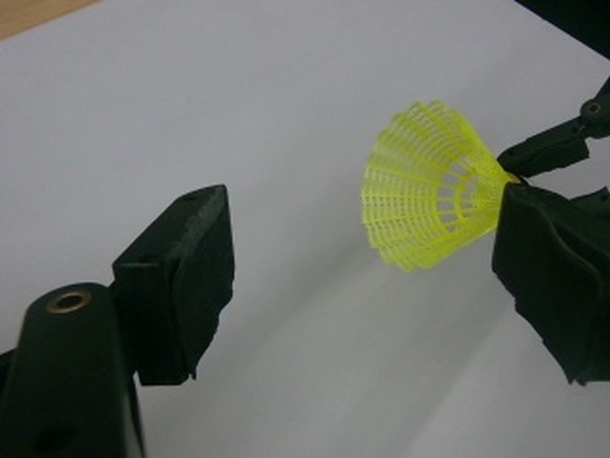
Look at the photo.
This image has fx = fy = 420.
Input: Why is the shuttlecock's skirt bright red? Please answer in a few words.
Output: It is yellow, not red.
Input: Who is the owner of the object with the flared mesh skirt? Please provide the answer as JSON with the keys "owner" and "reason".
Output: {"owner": null, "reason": "Ownership cannot be determined from the photo."}
Input: Give the depth of point (519, 165) relative to the camera.
Output: It's roughly 7.3in from the lens.
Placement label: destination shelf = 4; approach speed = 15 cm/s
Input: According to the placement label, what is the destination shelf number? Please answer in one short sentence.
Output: The destination shelf number is 4.
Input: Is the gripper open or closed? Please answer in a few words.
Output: The gripper is open.
Input: Please determine how far apart the shuttlecock at (427, 187) and point (204, 289) are.
Output: Roughly 5.0in in a straight line.
